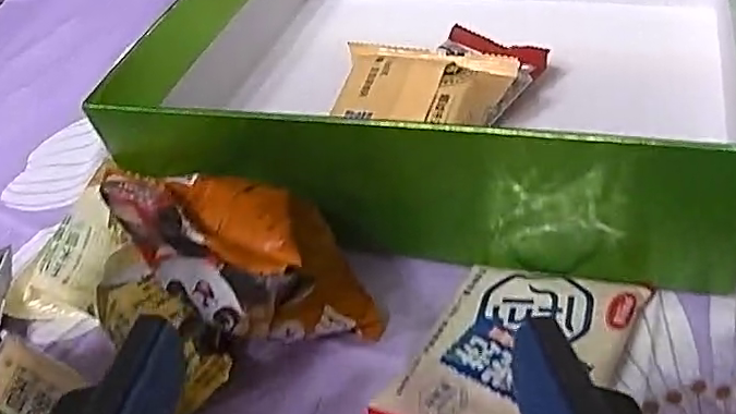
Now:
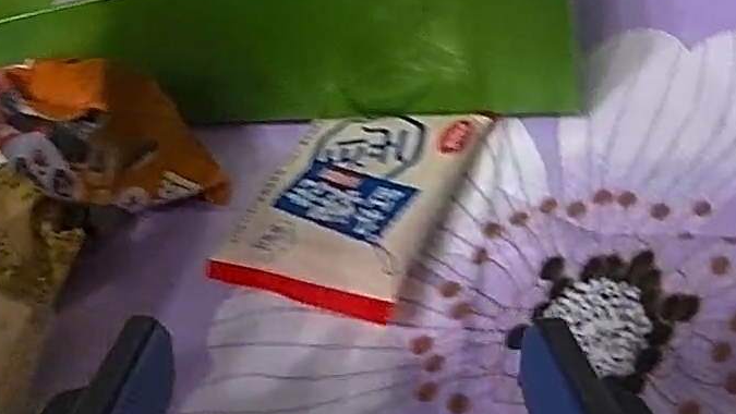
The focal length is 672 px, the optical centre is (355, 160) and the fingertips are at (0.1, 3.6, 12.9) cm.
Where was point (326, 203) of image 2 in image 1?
[497, 366]
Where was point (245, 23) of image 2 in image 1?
[417, 168]
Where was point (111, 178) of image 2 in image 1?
[271, 311]
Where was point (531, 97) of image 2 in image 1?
[685, 271]
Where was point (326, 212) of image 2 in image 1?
[497, 377]
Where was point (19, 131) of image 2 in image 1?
[178, 253]
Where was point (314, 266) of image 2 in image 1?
out of view
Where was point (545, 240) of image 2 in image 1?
out of view
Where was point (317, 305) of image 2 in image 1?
out of view
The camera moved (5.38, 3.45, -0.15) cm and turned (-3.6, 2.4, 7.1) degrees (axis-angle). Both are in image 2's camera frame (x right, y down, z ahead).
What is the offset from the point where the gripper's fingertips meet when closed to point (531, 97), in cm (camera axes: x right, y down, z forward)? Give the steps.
Same point in image 1: (685, 271)
Lens distortion: too large to triangulate
Depth ≈ 21.9 cm
Right of the camera ≈ 5.9 cm
Down from the camera ≈ -2.1 cm
From the fingertips = (right, down, depth) - fingertips = (5.9, -2.1, 21.9) - (0.1, 3.6, 12.9) = (5.8, -5.7, 9.0) cm
Between the fingers? no
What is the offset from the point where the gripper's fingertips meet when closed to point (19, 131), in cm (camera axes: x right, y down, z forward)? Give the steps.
Same point in image 1: (178, 253)
Lens distortion: too large to triangulate
Depth ≈ 21.0 cm
Right of the camera ≈ -11.6 cm
Down from the camera ≈ -1.0 cm
From the fingertips = (right, down, depth) - fingertips = (-11.6, -1.0, 21.0) - (0.1, 3.6, 12.9) = (-11.7, -4.6, 8.1) cm
Between the fingers? no
